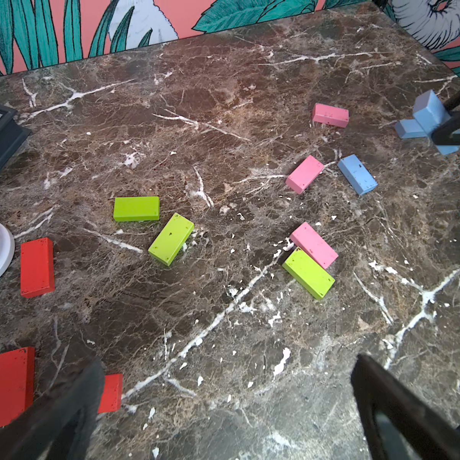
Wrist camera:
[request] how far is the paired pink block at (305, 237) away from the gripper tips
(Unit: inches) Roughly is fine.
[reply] 11
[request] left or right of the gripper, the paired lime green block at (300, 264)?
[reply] right
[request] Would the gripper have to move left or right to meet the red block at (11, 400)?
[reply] left
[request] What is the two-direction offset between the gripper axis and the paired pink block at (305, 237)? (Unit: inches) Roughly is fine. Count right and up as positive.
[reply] [4, -3]
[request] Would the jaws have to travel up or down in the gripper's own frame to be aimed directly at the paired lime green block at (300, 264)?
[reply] down
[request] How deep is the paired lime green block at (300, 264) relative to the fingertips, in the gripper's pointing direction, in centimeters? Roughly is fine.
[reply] 21
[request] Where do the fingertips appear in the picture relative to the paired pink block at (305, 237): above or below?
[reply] below
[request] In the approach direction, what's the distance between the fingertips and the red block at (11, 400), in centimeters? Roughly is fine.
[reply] 9
